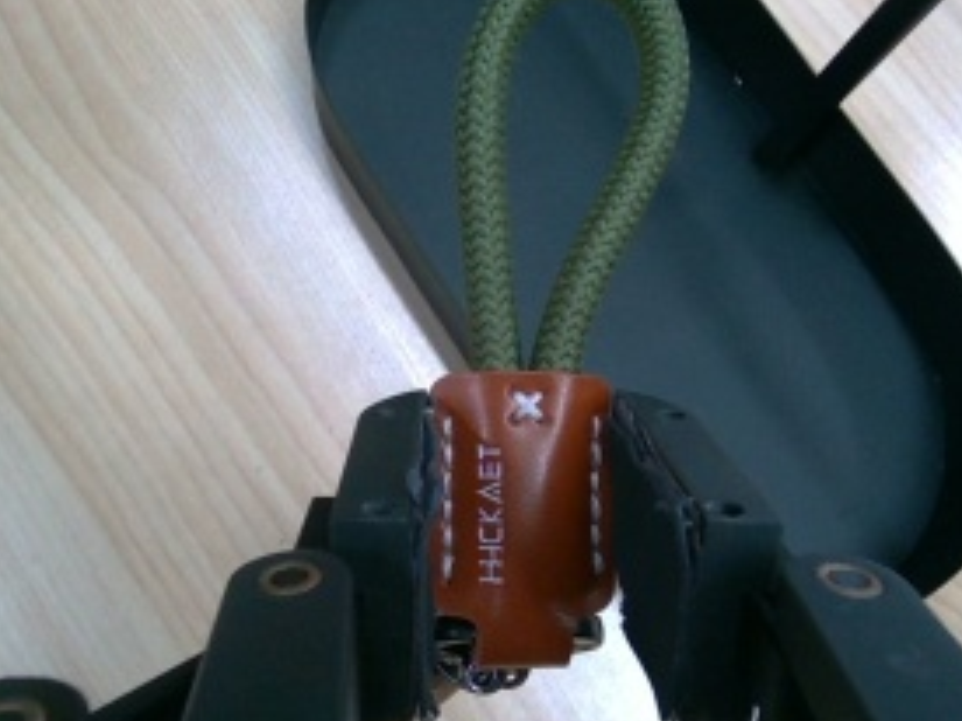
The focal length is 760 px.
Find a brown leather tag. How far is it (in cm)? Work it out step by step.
Location: (522, 526)
Endpoints: (522, 372), (522, 666)
Apparent size = 666 - 372 = 294 px
True size ≈ 3.6 cm
Depth = focal length * true size / apparent size = 760 * 3.6 / 294 = 9.3 cm
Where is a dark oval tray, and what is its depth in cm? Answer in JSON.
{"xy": [795, 316], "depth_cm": 27.3}
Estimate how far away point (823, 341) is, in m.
0.272
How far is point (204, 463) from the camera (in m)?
0.241
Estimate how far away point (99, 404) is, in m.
0.241
